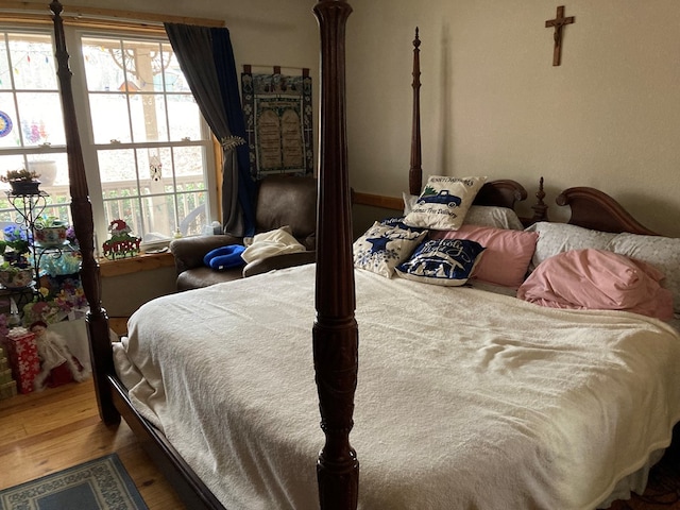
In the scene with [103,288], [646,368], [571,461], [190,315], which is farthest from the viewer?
[103,288]

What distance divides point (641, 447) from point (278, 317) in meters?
1.42

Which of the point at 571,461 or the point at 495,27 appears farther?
the point at 495,27

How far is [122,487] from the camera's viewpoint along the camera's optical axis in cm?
215

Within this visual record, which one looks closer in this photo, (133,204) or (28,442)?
(28,442)

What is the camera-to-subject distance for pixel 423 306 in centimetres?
235

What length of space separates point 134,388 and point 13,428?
897 millimetres

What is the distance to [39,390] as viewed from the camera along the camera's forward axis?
117 inches

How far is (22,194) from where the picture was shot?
294 centimetres

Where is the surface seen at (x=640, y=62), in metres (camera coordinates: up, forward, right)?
(0.93, 2.50, 1.44)

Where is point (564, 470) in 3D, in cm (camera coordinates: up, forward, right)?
(-60, 146, 63)

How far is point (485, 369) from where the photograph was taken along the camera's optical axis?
1725mm

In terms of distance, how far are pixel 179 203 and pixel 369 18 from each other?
79.5 inches

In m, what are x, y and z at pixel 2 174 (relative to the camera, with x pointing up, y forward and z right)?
(0.50, 3.24, -2.10)

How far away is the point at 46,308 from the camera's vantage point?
3.04 metres

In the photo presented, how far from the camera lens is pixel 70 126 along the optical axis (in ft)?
7.50

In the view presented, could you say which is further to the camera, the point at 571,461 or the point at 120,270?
the point at 120,270

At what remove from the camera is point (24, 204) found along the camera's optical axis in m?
3.04

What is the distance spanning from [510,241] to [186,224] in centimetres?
253

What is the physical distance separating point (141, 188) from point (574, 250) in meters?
2.93

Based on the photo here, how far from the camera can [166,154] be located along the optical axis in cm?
388

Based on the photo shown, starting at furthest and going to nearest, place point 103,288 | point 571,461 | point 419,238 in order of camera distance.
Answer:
point 103,288
point 419,238
point 571,461

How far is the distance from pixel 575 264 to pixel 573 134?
2.92ft
